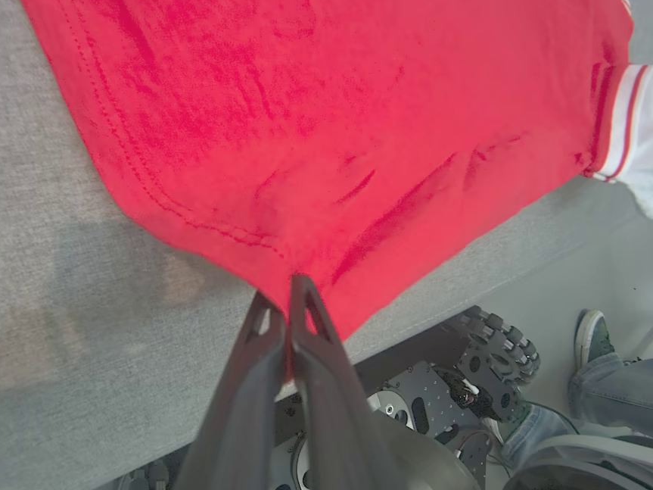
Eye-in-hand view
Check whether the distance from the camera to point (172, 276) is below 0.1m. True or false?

false

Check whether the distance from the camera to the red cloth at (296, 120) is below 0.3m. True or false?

true

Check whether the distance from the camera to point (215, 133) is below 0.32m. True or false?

true

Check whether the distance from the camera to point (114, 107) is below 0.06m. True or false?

false

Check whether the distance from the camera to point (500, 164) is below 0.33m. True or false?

true

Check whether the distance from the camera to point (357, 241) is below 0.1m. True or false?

false

